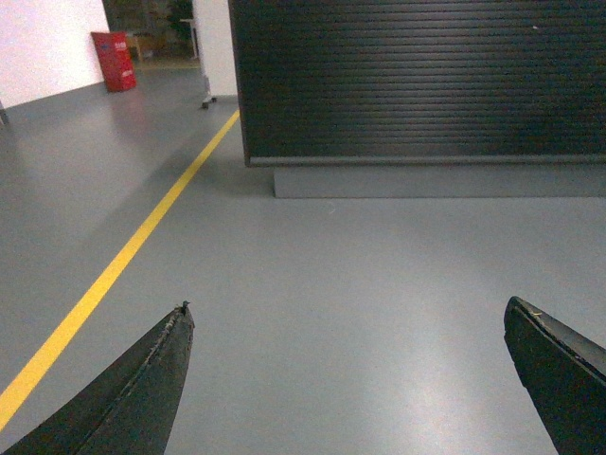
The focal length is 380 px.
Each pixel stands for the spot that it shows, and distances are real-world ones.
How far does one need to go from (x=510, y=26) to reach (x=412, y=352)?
3.279 feet

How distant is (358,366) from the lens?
0.79m

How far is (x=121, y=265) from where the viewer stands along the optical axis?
117.5 centimetres

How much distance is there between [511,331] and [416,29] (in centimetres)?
126.6

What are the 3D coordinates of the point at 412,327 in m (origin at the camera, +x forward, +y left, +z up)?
(0.874, -0.229, -0.208)

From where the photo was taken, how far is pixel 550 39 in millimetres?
1128

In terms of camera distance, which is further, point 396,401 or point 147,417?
point 396,401

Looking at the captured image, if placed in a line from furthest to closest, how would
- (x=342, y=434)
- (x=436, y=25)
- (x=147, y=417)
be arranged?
(x=436, y=25) > (x=342, y=434) > (x=147, y=417)

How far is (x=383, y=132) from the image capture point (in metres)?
1.32

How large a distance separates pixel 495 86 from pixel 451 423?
1.02 m

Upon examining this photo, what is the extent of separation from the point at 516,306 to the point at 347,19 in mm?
1467

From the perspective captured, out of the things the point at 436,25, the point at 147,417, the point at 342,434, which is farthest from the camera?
the point at 436,25

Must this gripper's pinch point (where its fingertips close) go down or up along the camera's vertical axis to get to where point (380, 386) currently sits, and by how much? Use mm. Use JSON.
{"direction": "down", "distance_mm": 272}

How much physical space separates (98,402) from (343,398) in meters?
0.73

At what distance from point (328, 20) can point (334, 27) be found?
0.04 m

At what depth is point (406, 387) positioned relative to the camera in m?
0.74

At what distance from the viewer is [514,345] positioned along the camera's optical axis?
9.4cm

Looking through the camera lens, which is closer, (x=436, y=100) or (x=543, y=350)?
(x=543, y=350)

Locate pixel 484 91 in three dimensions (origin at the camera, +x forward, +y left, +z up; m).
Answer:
(1.216, -0.550, 0.464)

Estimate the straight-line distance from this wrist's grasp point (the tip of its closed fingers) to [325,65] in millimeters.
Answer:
1376

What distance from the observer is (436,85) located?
1.21 m

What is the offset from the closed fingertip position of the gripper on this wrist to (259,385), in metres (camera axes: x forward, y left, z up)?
(0.657, 0.112, -0.273)

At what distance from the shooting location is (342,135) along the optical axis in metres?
1.38

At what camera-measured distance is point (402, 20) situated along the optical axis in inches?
45.69

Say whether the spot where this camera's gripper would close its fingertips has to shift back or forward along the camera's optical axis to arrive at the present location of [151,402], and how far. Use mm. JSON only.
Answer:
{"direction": "back", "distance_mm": 22}

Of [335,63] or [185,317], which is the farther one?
[335,63]

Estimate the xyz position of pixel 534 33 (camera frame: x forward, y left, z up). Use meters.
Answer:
(1.128, -0.659, 0.602)
